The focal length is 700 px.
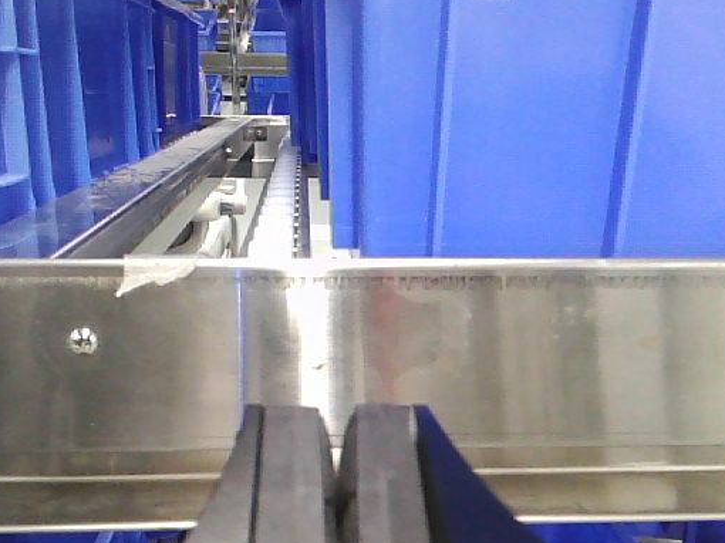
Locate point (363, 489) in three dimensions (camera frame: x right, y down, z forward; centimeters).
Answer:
(0.0, 2.9, 9.2)

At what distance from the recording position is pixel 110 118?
19.08 inches

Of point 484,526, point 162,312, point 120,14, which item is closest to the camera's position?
point 484,526

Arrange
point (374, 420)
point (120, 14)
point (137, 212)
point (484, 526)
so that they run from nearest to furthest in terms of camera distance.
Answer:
point (484, 526), point (374, 420), point (137, 212), point (120, 14)

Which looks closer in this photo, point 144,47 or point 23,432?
point 23,432

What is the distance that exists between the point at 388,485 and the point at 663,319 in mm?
179

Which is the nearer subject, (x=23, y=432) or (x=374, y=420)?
(x=374, y=420)

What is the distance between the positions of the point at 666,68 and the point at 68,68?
11.69 inches

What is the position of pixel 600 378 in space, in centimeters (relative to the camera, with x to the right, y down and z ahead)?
(8.2, 3.7, 24.7)

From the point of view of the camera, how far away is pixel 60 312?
222mm

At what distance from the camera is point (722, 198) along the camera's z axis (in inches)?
10.31

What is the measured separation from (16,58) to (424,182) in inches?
7.34

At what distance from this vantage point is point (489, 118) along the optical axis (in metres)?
0.250

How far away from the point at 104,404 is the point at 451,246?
0.134 meters

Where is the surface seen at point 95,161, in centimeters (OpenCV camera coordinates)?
(-17.1, -7.1, 44.5)

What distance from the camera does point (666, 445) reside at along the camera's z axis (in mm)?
257

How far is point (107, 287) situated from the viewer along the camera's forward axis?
0.729 ft

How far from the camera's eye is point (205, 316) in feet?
0.750

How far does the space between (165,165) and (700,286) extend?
0.350m

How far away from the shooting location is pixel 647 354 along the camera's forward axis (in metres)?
0.245

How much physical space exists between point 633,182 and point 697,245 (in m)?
0.035

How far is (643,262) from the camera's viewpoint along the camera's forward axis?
0.240 metres

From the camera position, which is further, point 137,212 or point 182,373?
point 137,212
